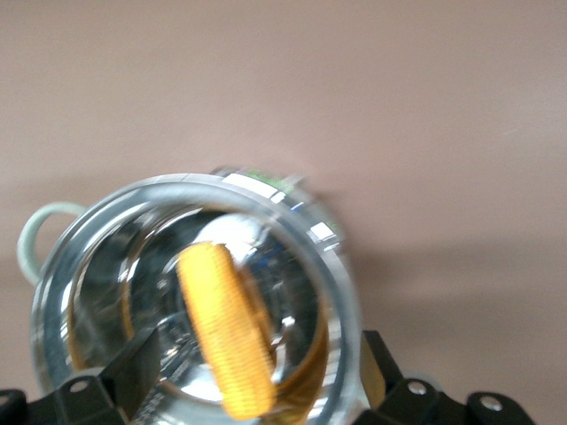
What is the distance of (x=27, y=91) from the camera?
0.390 meters

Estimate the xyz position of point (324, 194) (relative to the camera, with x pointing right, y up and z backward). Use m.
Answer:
(0.040, 0.020, -0.353)

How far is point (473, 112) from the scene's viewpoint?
33.3cm

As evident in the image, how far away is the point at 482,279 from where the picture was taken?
0.339 meters

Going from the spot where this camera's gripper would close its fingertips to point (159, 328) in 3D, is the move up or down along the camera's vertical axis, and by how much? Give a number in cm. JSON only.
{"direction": "down", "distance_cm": 3.3}

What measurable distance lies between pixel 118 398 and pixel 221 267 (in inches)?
5.01

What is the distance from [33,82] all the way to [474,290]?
531mm

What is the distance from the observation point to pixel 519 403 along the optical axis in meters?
0.339

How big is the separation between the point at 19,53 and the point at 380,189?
0.432 m

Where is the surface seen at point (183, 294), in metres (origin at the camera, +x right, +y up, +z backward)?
(-0.080, -0.063, -0.268)

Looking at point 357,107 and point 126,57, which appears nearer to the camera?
point 357,107

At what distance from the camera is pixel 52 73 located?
385 mm

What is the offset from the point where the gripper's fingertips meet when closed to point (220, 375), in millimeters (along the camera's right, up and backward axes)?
(-33, -50, -66)

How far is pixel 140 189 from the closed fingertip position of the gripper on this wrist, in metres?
0.127

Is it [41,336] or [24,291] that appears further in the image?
[24,291]

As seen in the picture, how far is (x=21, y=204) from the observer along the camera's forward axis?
39.7 cm

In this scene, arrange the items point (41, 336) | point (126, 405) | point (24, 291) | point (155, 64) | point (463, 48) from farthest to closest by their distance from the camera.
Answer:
point (24, 291)
point (155, 64)
point (463, 48)
point (41, 336)
point (126, 405)

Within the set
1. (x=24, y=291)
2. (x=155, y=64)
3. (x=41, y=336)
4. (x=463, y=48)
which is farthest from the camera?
(x=24, y=291)

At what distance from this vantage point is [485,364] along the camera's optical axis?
342mm

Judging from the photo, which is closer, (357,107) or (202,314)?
(202,314)

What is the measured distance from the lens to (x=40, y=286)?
228mm

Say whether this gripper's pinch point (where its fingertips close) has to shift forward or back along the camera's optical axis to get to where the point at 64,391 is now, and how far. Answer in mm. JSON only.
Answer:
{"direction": "back", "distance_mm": 61}

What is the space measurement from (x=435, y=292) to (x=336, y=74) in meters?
0.242

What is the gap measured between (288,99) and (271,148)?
0.053m

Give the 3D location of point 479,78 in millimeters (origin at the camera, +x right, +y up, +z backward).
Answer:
(189, 132, -331)

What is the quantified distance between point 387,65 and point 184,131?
0.221 meters

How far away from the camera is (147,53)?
0.370 m
